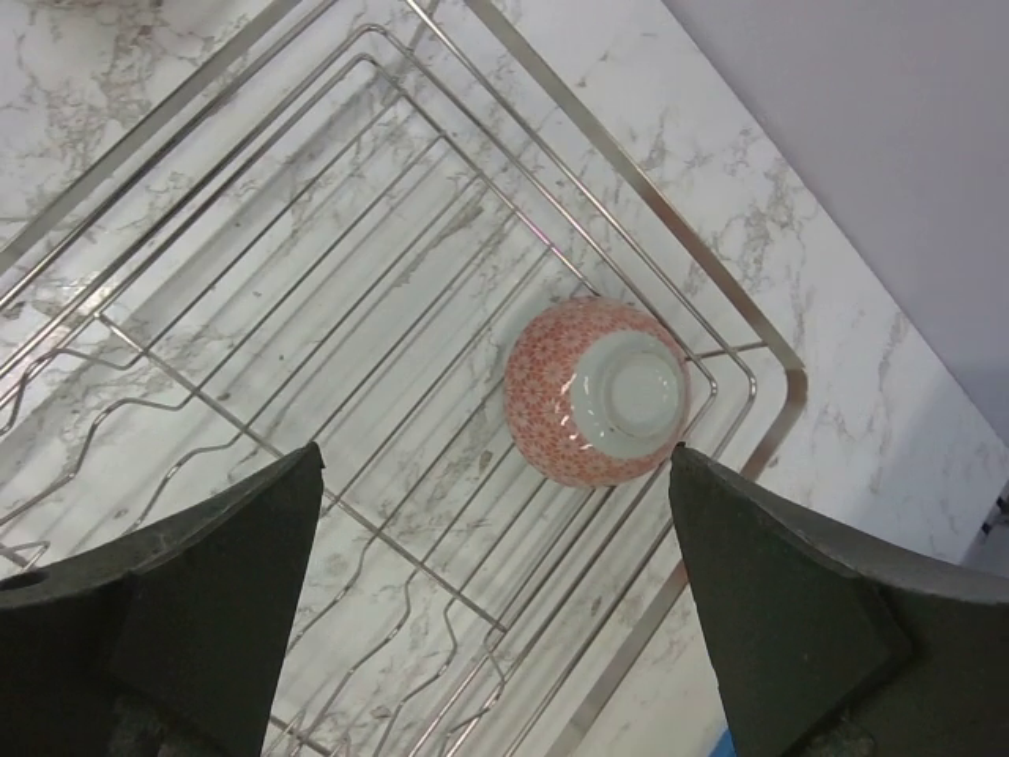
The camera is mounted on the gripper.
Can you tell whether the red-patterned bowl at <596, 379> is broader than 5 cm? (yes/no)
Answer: yes
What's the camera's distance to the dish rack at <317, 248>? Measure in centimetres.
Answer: 34.9 cm
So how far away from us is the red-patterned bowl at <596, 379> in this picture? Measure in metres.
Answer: 0.320 m
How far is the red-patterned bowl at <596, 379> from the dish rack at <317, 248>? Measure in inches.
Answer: 6.8 in
